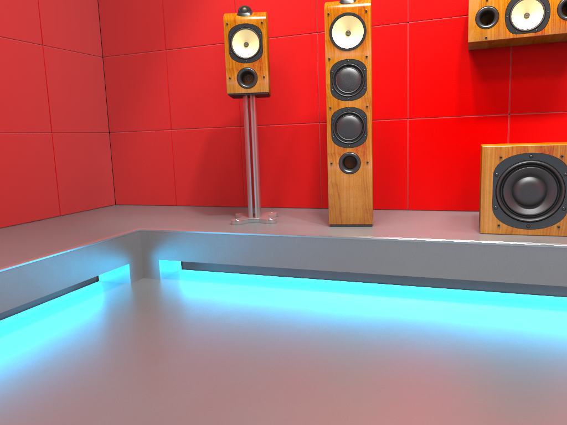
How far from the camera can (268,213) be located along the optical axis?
104 inches

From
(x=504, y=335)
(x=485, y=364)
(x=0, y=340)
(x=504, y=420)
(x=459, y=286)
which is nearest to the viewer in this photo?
(x=504, y=420)

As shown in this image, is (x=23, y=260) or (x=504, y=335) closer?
(x=504, y=335)

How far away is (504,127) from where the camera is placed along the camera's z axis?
2.49m

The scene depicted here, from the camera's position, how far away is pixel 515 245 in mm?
1827

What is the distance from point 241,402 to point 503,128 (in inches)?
77.4

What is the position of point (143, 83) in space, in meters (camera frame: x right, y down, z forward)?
(-0.91, -0.84, 3.21)

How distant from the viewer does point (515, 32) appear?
7.26ft

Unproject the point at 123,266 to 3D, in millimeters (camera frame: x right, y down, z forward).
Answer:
(-772, 261, 2374)

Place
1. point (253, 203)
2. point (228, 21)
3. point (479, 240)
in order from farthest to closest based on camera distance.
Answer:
point (253, 203) → point (228, 21) → point (479, 240)

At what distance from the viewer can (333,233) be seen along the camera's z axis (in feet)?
7.08

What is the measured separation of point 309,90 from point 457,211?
3.50 feet

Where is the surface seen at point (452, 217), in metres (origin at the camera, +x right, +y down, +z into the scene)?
(0.85, 0.02, 2.46)

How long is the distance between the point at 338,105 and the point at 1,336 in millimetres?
1633

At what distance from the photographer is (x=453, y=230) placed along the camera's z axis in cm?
212

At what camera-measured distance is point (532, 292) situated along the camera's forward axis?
202 centimetres

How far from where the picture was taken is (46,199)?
288 cm

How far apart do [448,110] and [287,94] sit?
91 cm

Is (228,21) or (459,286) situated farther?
(228,21)

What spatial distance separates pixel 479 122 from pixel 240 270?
1446 mm

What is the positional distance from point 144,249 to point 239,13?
1235mm

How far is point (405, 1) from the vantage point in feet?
8.44

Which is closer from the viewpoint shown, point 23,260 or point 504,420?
point 504,420
